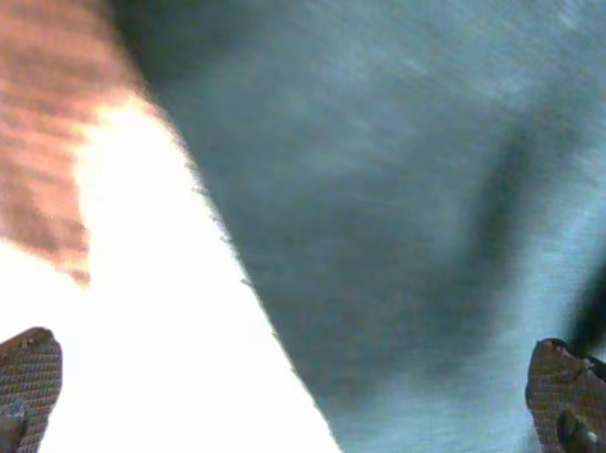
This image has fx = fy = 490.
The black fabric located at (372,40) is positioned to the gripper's right.
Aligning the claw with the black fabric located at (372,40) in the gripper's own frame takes 0.02 meters right and 0.05 meters up.
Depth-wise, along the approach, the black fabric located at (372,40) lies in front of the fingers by 0.03 meters.
